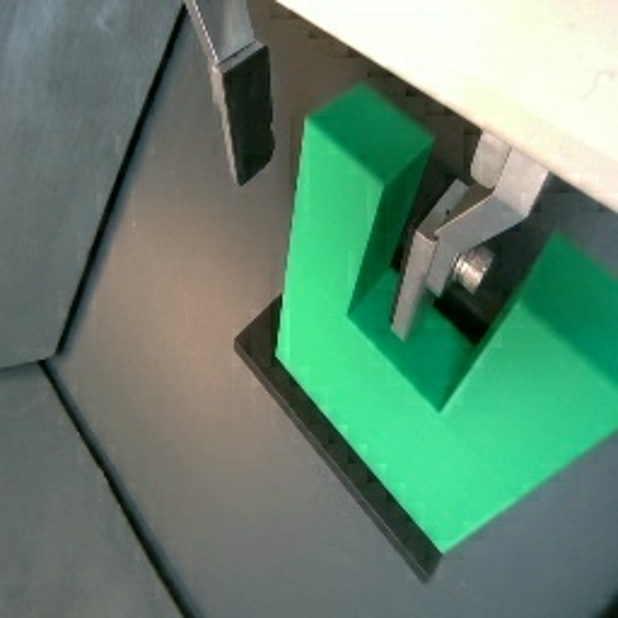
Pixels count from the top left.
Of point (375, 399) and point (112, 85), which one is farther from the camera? Point (112, 85).
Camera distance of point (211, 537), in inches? 9.7 inches.
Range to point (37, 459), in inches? 11.0 inches.
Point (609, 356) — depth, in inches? 3.3 inches.
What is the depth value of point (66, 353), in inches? 12.0 inches.
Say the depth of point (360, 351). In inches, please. 5.7 inches.
